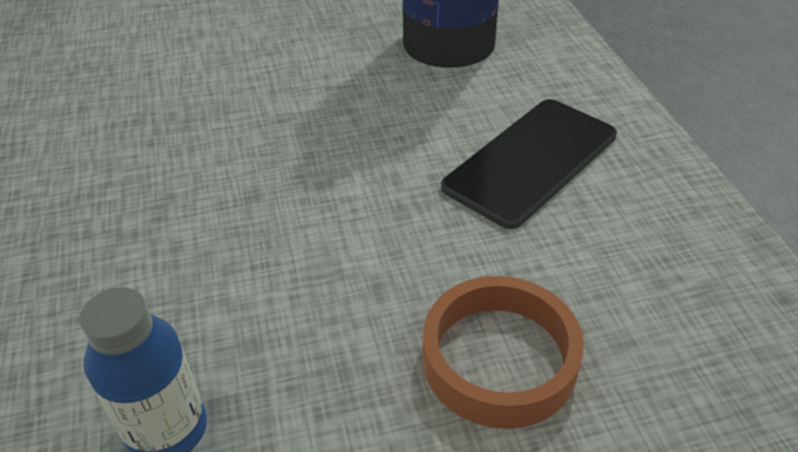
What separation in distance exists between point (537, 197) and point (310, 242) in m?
0.167

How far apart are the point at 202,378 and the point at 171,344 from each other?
0.269ft

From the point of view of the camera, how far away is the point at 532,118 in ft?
1.979

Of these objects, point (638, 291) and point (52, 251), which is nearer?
point (638, 291)

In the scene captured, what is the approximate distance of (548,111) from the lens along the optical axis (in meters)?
0.609

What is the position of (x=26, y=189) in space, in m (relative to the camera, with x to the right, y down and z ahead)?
(-0.285, -0.028, 0.565)

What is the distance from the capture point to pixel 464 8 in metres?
0.633

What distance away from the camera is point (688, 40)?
205.3 centimetres

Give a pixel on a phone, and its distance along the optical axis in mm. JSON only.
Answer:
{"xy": [528, 163], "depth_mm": 563}

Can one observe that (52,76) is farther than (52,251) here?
Yes

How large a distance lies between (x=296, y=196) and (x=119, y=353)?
0.231 m

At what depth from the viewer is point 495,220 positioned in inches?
20.68

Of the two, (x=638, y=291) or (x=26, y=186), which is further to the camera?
(x=26, y=186)

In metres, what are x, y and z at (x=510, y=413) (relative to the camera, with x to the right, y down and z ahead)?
(0.061, 0.102, 0.402)

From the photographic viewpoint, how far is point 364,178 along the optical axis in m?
0.567

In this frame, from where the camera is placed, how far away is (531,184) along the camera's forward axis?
54.6cm

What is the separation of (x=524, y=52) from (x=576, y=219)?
0.225 m

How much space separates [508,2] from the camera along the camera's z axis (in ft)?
2.484
